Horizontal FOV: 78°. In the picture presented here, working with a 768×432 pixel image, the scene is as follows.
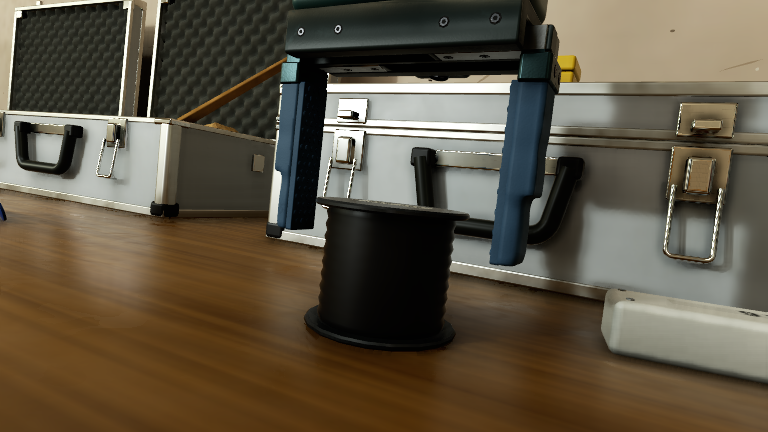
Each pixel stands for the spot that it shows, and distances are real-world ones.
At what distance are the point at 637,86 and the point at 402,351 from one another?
0.857ft

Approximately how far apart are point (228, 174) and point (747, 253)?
565 mm

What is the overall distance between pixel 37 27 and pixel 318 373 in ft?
4.859

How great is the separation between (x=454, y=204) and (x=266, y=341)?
0.784 ft

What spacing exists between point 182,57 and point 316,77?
0.887 metres

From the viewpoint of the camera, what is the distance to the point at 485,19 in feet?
0.598

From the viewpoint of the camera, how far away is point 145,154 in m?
0.574

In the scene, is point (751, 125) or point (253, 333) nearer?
point (253, 333)

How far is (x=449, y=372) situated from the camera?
0.178 m

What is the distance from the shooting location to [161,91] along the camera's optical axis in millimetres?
1032

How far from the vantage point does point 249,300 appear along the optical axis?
24.7cm

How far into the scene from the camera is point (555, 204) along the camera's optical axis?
0.341 metres

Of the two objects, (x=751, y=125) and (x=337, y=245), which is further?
(x=751, y=125)

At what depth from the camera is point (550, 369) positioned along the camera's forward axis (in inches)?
7.60

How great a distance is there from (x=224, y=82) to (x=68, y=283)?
2.589 feet

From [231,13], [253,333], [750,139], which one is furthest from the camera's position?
[231,13]

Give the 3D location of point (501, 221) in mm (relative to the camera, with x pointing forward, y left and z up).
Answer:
(192, -47, -2)

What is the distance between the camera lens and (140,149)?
578 mm

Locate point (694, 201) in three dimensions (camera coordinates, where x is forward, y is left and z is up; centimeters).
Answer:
(31.4, -20.4, 1.0)

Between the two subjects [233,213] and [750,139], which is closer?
[750,139]

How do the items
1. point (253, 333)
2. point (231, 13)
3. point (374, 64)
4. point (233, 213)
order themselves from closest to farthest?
point (253, 333) → point (374, 64) → point (233, 213) → point (231, 13)

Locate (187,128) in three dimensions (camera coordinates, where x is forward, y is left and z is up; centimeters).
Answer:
(57.7, 23.7, 10.6)

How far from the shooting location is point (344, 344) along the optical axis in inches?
7.71
